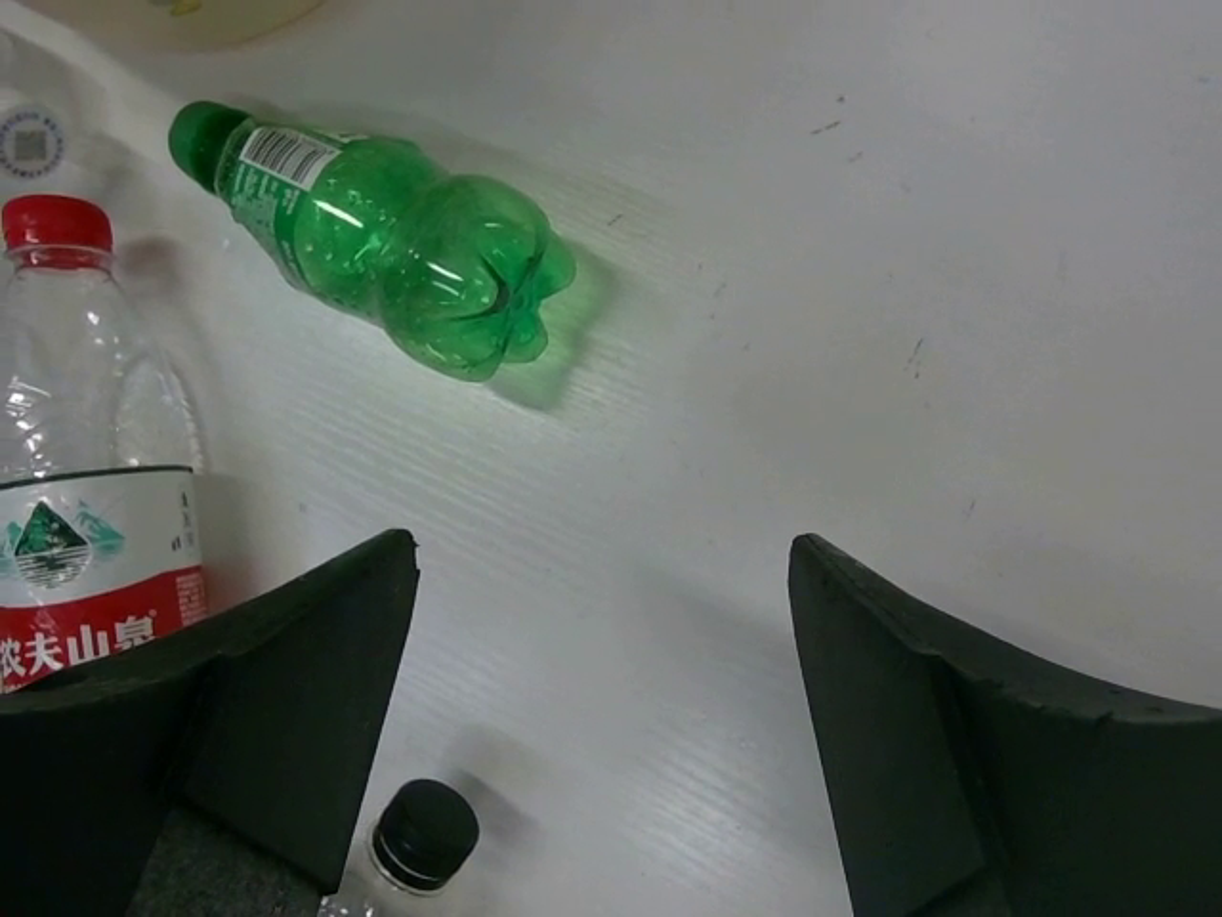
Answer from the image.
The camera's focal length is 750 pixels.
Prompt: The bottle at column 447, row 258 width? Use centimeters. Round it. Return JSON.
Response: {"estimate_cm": 6}

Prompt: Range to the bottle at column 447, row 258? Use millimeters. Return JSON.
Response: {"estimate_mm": 215}

